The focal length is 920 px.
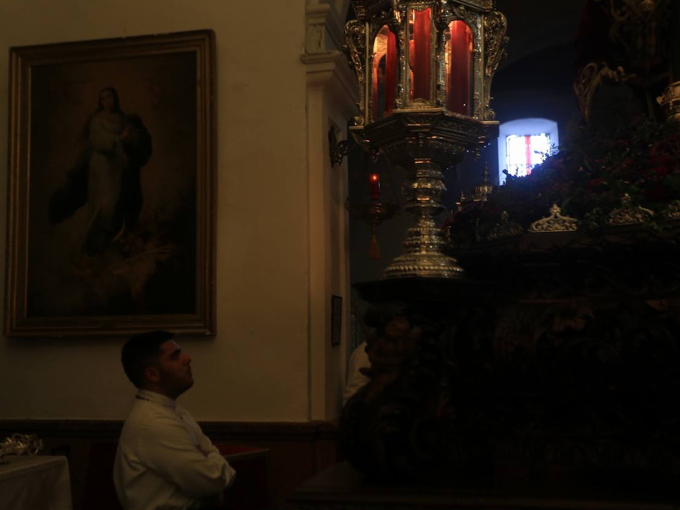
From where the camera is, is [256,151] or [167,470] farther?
[256,151]

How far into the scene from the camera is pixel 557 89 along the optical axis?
14371 millimetres

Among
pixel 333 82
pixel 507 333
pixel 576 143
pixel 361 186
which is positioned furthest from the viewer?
pixel 361 186

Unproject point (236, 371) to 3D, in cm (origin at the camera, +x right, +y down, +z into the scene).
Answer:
(-66, 74, 583)

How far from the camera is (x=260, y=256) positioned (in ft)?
19.3

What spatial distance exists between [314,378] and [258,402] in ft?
1.29

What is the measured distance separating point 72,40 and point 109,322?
6.50 ft

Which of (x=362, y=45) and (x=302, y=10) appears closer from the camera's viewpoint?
(x=362, y=45)

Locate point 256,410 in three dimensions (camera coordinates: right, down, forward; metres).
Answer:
(-0.52, 0.98, 5.78)

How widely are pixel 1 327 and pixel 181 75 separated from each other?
2096 millimetres

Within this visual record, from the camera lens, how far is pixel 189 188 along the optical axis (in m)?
5.98

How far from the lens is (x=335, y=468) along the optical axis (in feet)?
11.4

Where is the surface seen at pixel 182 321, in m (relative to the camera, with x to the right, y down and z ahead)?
(-1.01, 0.42, 5.87)

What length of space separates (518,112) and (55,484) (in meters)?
11.3

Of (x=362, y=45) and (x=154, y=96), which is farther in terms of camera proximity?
(x=154, y=96)

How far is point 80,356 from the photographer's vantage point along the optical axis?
6.07m

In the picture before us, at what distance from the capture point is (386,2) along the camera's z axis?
3.53 m

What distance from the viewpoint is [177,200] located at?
236 inches

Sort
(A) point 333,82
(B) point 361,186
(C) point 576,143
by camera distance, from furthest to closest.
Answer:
(B) point 361,186
(A) point 333,82
(C) point 576,143

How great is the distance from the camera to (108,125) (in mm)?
6196

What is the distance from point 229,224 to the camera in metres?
5.96

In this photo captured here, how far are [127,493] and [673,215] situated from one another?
7.47 feet

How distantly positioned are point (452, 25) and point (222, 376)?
3.08 m
